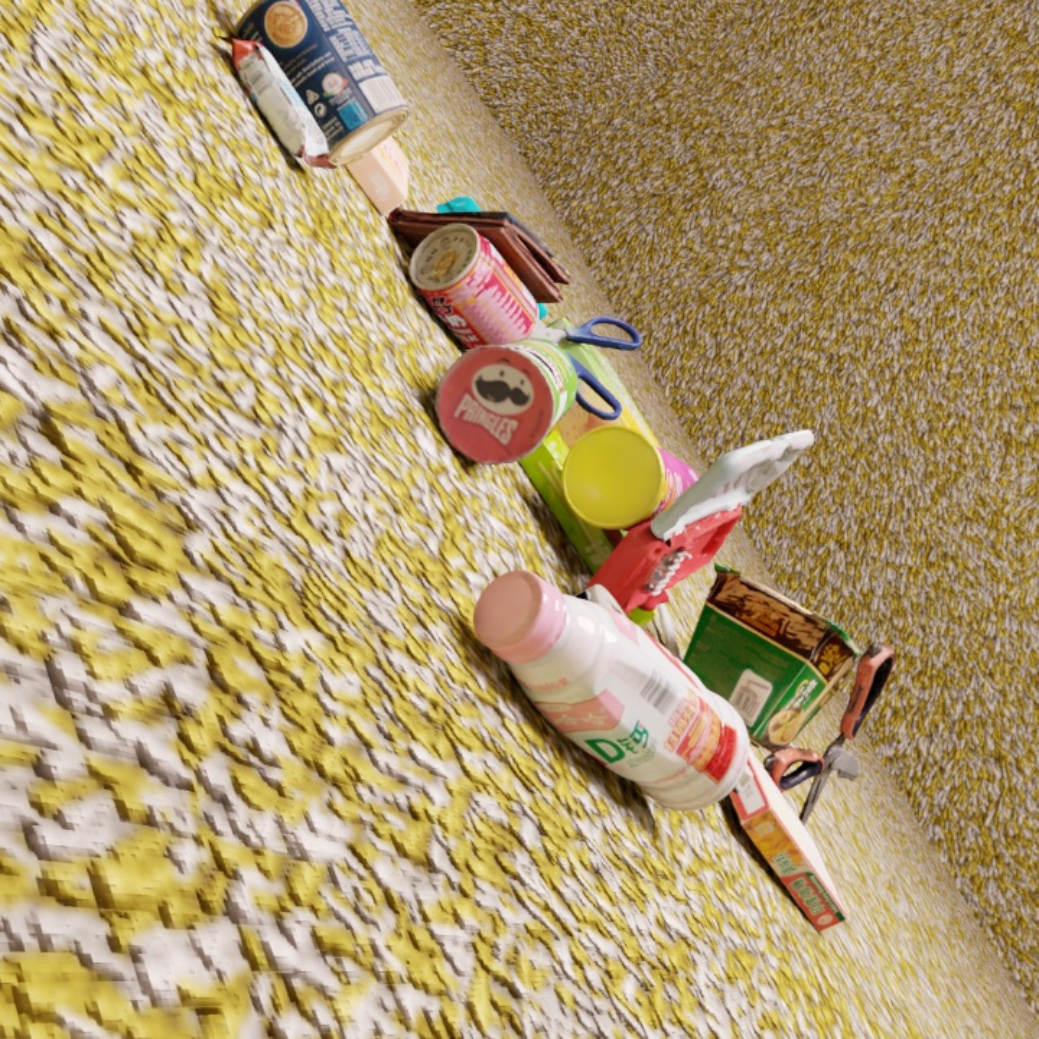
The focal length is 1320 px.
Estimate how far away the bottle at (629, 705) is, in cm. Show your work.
Endpoints: (494, 580), (728, 795)
Physical size ≈ 16.0 cm
Size in pixels = √((728 − 494)² + (795 − 580)²) = 318 px
Distance from the camera = focal length × physical size / size in pixels = 1320 × 16.0 / 318 = 66.4 cm
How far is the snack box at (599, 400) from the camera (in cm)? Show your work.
Endpoints: (574, 326), (615, 542)
Physical size ≈ 20.5 cm
Size in pixels = √((615 − 574)² + (542 − 326)²) = 220 px
Distance from the camera = focal length × physical size / size in pixels = 1320 × 20.5 / 220 = 123.0 cm
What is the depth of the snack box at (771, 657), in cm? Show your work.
Endpoints: (695, 627), (829, 702)
Physical size ≈ 12.0 cm
Size in pixels = √((829 − 695)² + (702 − 627)²) = 154 px
Distance from the camera = focal length × physical size / size in pixels = 1320 × 12.0 / 154 = 102.9 cm
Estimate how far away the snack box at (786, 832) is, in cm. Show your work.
Endpoints: (741, 780), (841, 923)
Physical size ≈ 12.8 cm
Size in pixels = √((841 − 741)² + (923 − 780)²) = 174 px
Distance from the camera = focal length × physical size / size in pixels = 1320 × 12.8 / 174 = 97.1 cm
